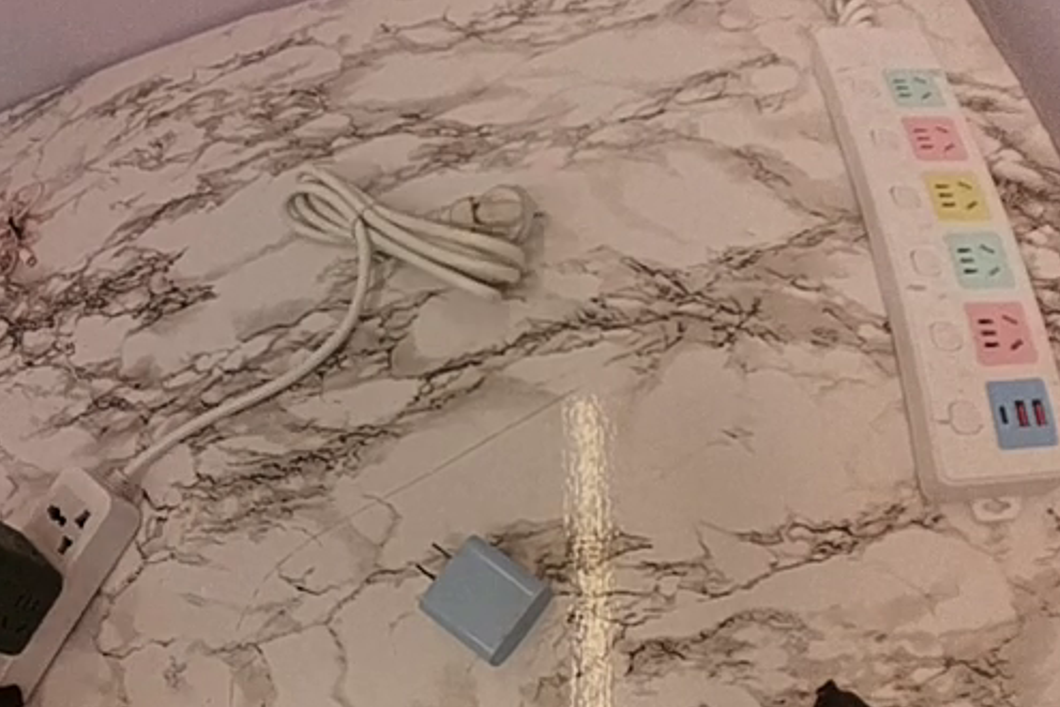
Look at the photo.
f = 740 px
After trading the spots of the long white power strip and the white USB socket block at pixel 71,523, which way would the long white power strip have moved in the picture, right or left?
A) left B) right

A

Which way, right or left in the camera view, would the white USB socket block at pixel 71,523 need to slide to close the horizontal gap with the long white power strip?
A) right B) left

A

If you convert top-origin pixel y to y-up coordinates using y' = height - y, which has the smaller y', the long white power strip or the white USB socket block at pixel 71,523?
A) the white USB socket block B) the long white power strip

A

